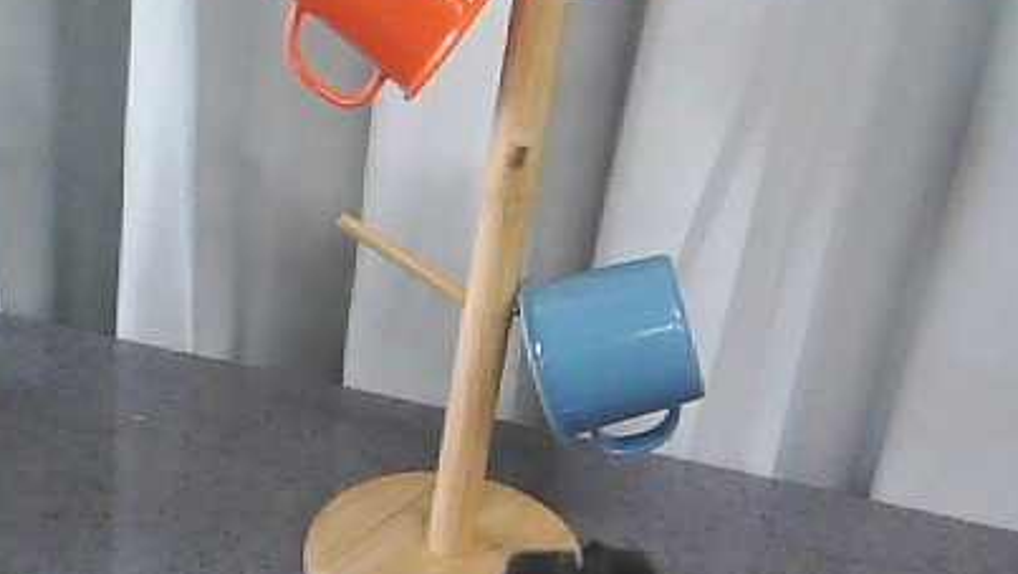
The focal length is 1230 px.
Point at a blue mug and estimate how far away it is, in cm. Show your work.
Position in the image: (610, 342)
Endpoints: (535, 379), (693, 345)
Apparent size = √((693 − 535)² + (379 − 345)²) = 162 px
Physical size ≈ 6.8 cm
Depth = focal length × physical size / apparent size = 1230 × 6.8 / 162 = 51.6 cm
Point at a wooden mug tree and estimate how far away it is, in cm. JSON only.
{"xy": [407, 552], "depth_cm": 56.4}
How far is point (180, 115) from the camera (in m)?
0.657
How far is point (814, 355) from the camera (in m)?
0.678
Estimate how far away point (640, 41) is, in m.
0.623
